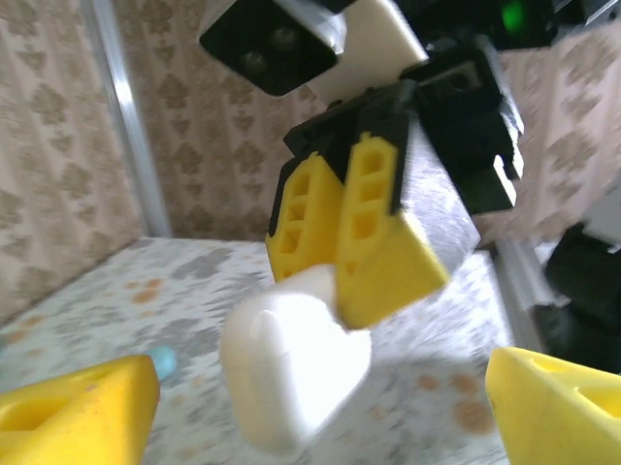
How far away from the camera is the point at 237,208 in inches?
32.01

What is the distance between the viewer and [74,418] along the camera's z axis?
66mm

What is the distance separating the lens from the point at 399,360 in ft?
1.420

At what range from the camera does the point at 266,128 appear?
71.9cm

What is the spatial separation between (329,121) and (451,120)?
50 mm

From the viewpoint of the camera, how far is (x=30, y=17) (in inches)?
23.70

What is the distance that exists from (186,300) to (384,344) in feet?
1.027

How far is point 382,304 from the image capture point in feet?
0.387

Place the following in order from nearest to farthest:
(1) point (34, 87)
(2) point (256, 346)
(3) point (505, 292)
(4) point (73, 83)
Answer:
(2) point (256, 346) < (3) point (505, 292) < (1) point (34, 87) < (4) point (73, 83)

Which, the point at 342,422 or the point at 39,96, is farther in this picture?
the point at 39,96

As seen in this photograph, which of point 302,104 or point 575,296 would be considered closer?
point 575,296

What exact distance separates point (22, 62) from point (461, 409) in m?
0.784

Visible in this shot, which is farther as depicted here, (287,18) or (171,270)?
(171,270)

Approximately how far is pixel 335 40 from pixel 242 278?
21.15 inches

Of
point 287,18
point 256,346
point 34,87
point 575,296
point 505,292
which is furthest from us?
point 34,87

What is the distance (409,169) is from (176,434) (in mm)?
370

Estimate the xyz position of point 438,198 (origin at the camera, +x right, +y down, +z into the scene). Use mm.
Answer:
(41, -12, 124)

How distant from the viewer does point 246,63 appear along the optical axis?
0.146 metres

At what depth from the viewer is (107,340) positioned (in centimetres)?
51.1

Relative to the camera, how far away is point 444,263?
0.119 m

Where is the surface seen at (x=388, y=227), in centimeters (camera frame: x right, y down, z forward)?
(2.2, -0.2, 11.3)

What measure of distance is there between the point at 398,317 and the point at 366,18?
0.424m

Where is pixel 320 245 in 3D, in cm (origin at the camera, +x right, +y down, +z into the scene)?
(0.3, 0.5, 14.5)
